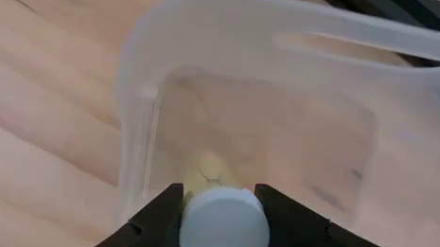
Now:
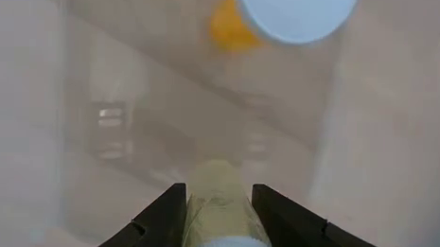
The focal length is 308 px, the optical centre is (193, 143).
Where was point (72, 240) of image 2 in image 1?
out of view
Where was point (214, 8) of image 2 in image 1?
hidden
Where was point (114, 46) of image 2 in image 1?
hidden
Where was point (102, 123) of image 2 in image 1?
out of view
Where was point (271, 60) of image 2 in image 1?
hidden
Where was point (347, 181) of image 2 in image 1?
out of view
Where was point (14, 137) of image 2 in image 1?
out of view
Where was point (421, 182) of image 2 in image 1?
out of view
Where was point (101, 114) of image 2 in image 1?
out of view
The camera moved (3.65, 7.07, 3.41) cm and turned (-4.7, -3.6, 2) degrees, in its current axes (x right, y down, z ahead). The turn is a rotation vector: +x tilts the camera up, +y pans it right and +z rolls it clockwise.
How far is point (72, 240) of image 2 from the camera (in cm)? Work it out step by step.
Same point in image 1: out of view, so can't triangulate
Estimated depth ≈ 14.9 cm
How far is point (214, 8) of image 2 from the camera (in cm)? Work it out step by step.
Same point in image 1: hidden, so can't triangulate
Estimated depth ≈ 12.9 cm
